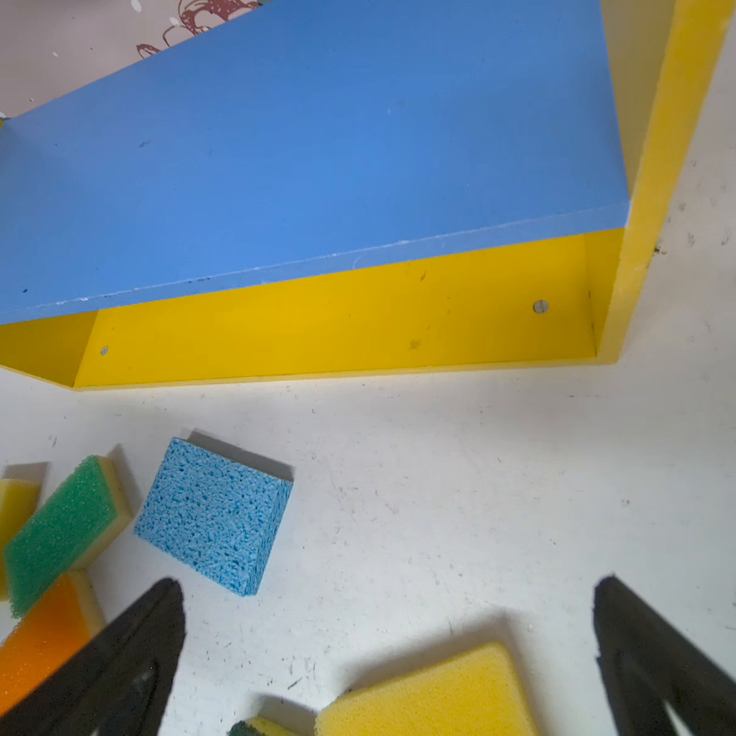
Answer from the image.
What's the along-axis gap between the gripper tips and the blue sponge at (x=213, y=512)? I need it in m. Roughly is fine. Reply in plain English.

Estimated 0.17 metres.

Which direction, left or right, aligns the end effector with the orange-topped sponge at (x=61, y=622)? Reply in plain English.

It's left for the orange-topped sponge at (x=61, y=622).

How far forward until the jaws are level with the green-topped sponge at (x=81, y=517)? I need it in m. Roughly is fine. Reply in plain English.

0.20 metres from the fingertips.

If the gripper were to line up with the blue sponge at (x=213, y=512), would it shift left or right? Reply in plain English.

My answer: left.

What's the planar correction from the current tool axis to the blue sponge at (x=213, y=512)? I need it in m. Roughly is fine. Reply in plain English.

The sideways and vertical offset from the gripper's axis to the blue sponge at (x=213, y=512) is 0.13 metres to the left and 0.15 metres down.

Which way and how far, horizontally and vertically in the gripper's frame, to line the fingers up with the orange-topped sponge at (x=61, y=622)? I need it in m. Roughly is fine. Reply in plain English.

It's 0.25 metres to the left and 0.23 metres down in the gripper's frame.

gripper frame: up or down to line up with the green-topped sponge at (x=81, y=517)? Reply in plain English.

For pointing at the green-topped sponge at (x=81, y=517), the required vertical shift in the gripper frame is down.

